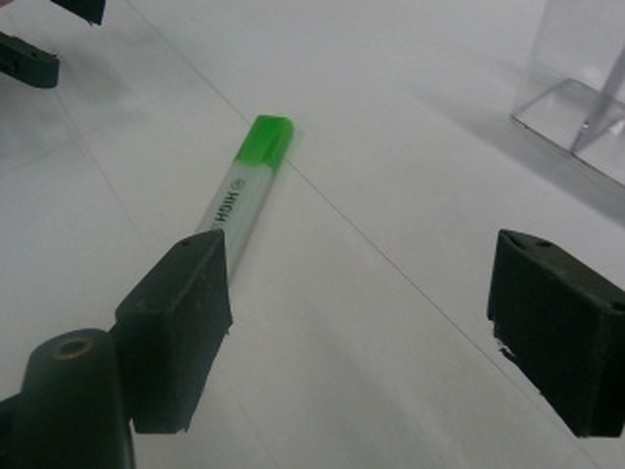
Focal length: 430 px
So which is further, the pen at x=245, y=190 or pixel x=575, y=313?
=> the pen at x=245, y=190
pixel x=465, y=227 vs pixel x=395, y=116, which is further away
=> pixel x=395, y=116
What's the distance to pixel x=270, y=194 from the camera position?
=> 24 centimeters
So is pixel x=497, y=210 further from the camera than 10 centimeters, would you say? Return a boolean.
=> true
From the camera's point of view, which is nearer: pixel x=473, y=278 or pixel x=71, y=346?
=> pixel x=71, y=346
